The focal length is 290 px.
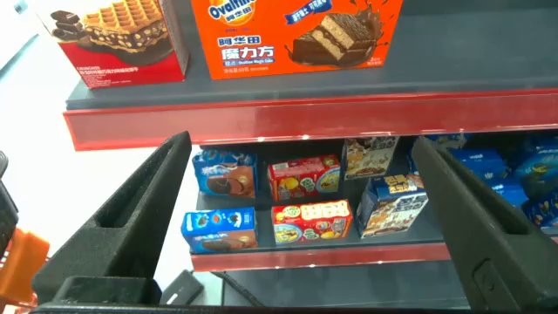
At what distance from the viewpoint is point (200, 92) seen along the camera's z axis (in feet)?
0.86

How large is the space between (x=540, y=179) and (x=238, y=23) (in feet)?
2.16

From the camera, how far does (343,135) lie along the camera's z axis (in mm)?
286

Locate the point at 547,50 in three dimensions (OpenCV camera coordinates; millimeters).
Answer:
(281, -116, 294)

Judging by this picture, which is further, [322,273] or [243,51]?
[322,273]

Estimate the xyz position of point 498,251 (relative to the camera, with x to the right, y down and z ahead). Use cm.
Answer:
(6.1, 2.5, 7.8)

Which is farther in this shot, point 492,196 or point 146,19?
point 146,19

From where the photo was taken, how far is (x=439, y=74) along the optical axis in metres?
0.27

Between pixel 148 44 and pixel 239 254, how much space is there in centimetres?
43.6

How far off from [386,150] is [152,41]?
0.49m

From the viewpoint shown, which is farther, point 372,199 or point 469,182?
point 372,199

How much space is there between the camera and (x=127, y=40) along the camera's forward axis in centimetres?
24.3

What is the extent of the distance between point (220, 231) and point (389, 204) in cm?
30.1

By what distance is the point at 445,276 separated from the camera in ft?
2.82

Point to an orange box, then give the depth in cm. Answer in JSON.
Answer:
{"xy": [296, 35], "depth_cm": 24.7}

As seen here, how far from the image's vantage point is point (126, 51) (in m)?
0.25

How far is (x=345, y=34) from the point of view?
9.87 inches

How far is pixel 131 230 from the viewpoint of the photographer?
79 mm
